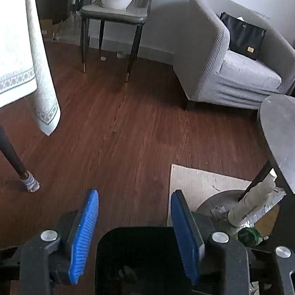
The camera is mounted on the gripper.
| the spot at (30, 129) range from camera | 89.3 cm. |
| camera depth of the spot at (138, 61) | 161.8 cm. |
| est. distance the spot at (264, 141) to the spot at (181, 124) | 85.9 cm. |
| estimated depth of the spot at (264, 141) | 29.6 cm. |
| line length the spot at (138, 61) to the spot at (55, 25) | 99.3 cm. |
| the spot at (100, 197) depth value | 74.6 cm. |
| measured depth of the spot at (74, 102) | 109.7 cm. |
